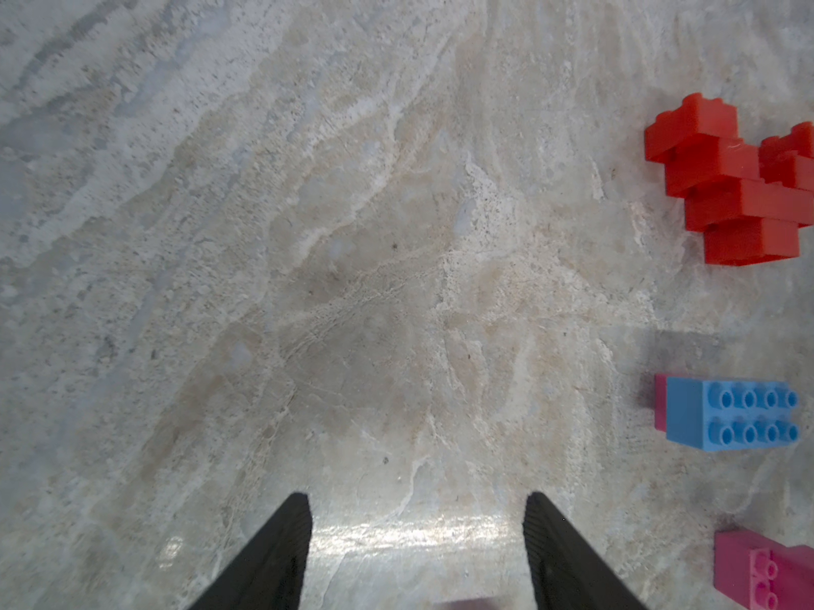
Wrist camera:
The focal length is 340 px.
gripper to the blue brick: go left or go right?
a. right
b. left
a. right
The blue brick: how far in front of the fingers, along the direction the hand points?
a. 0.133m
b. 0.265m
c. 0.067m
c. 0.067m
